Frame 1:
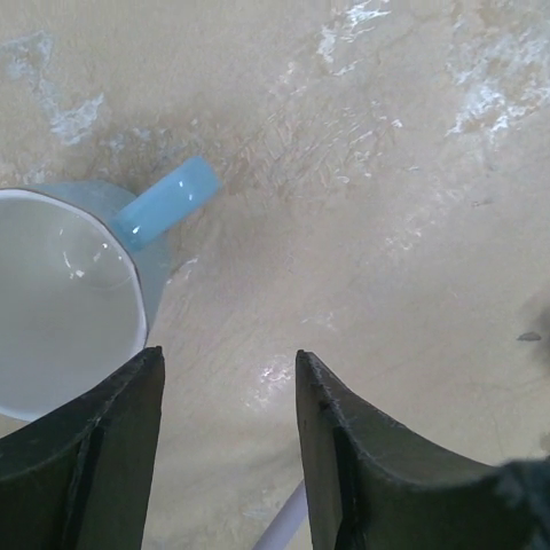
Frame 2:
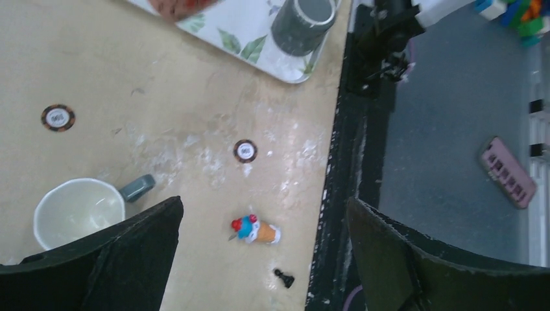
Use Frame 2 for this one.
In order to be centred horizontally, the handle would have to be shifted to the right.
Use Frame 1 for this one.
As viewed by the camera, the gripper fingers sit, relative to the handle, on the right.
